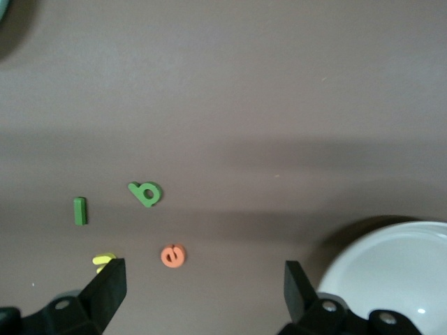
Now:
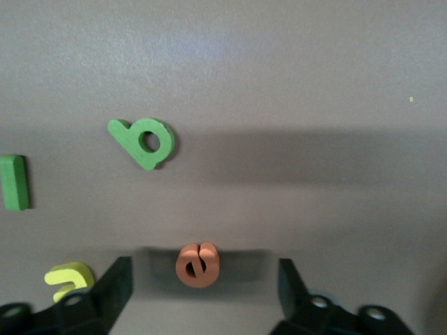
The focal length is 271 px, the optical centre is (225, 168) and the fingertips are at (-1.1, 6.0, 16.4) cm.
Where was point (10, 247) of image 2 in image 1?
[75, 243]
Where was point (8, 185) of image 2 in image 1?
[77, 212]
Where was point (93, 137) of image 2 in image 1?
[120, 189]
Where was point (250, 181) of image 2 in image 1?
[199, 212]
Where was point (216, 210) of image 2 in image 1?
[182, 226]
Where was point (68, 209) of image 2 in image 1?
[106, 225]
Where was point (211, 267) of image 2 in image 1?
[180, 256]
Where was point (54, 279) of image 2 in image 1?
[97, 261]
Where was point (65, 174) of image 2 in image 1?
[105, 207]
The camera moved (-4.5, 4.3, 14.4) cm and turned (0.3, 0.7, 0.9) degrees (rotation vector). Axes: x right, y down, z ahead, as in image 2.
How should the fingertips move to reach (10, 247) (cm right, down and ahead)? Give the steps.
In image 1: (75, 243)
Lens distortion: small
Without the rotation = (75, 243) rotated by (-0.3, -0.7, -0.9) degrees = (72, 247)
Shift in x = 72 - 10 = 62 px
Pixels from centre = 72 - 225 = -153 px
Depth = (focal length × move right - pixels from centre × move ahead) / shift = (271 × (-4.5) - (-153) × 14.4) / 62 = (-1219.5 - (-2203.2)) / 62 = 983.7 / 62 = 15.9 cm
Right of the camera ≈ -12.8 cm
Down from the camera ≈ 4.7 cm
From the fingertips = (right, down, depth) - fingertips = (-12.8, 4.7, 15.9) - (-1.1, 6.0, 16.4) = (-11.7, -1.3, -0.5) cm
Is that point where the fingertips would close? no
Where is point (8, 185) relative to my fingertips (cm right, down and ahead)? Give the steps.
In image 1: (77, 212)
Lens distortion: small
Without the rotation = (77, 212) rotated by (-0.3, -0.7, -0.9) degrees = (73, 216)
Shift in x = 73 - 8 = 65 px
Pixels from centre = 73 - 225 = -152 px
Depth = (focal length × move right - pixels from centre × move ahead) / shift = (271 × (-4.5) - (-152) × 14.4) / 65 = (-1219.5 - (-2188.8)) / 65 = 969.3 / 65 = 14.9 cm
Right of the camera ≈ -12.1 cm
Down from the camera ≈ 0.9 cm
From the fingertips = (right, down, depth) - fingertips = (-12.1, 0.9, 14.9) - (-1.1, 6.0, 16.4) = (-11.0, -5.1, -1.5) cm
Is that point where the fingertips would close? no
